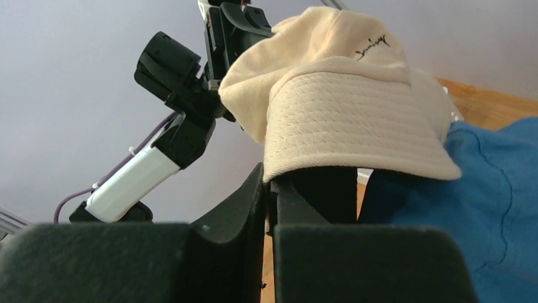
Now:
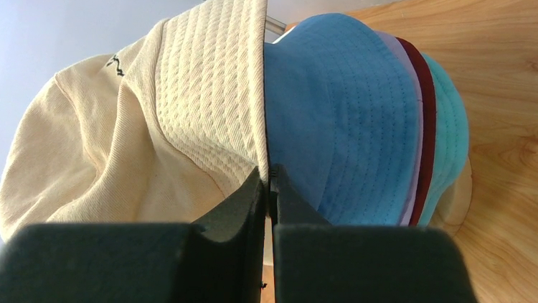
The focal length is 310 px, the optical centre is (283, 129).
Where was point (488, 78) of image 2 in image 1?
out of view
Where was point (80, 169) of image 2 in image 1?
hidden
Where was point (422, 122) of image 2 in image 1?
out of view
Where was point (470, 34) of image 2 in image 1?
out of view
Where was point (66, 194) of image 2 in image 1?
hidden
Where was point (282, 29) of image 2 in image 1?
hidden
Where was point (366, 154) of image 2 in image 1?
out of view
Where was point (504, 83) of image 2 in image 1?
out of view
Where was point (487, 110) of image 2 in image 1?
out of view
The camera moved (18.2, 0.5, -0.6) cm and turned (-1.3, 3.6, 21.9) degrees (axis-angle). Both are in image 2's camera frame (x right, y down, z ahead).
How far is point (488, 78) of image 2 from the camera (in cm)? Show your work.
Same point in image 1: out of view, so can't triangulate
Estimated depth: about 28.8 cm
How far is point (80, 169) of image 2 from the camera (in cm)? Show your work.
Same point in image 1: hidden, so can't triangulate
Estimated depth: about 16.5 cm
